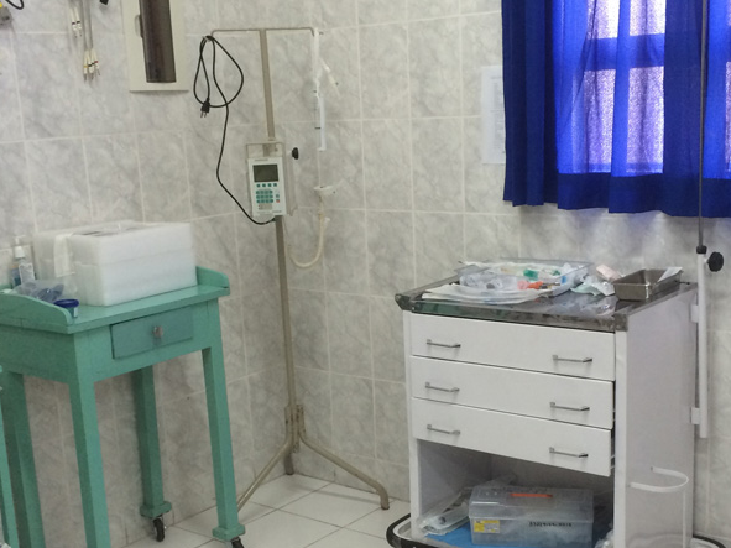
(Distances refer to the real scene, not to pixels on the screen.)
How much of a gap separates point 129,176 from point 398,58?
1.00 m

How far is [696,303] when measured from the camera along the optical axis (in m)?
2.95

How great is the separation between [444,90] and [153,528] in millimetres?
1838

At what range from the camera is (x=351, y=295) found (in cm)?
387

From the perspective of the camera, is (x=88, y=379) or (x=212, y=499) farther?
(x=212, y=499)

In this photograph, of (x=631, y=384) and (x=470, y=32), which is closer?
(x=631, y=384)

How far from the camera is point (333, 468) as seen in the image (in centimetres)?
408

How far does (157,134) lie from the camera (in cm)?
360

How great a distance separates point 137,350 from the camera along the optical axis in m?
3.00

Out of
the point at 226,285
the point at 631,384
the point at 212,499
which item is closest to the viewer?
the point at 631,384

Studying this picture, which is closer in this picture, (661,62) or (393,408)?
(661,62)

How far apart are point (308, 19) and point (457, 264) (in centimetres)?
106

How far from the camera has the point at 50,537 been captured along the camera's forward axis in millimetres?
3332

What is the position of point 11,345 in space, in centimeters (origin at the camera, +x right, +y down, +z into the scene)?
(-105, 21, 306)

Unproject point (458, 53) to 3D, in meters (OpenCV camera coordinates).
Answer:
(0.30, -0.72, 3.43)

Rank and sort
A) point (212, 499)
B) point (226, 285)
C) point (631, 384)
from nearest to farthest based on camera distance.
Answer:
point (631, 384), point (226, 285), point (212, 499)

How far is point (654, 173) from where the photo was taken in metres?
3.01

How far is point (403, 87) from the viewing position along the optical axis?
360 cm

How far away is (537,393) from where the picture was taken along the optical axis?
9.30 ft

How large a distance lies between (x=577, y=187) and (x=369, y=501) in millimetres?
1484

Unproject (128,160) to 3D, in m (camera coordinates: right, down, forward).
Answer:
(-0.80, -0.38, 3.51)

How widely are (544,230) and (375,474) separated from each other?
4.03ft

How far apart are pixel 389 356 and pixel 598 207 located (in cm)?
102
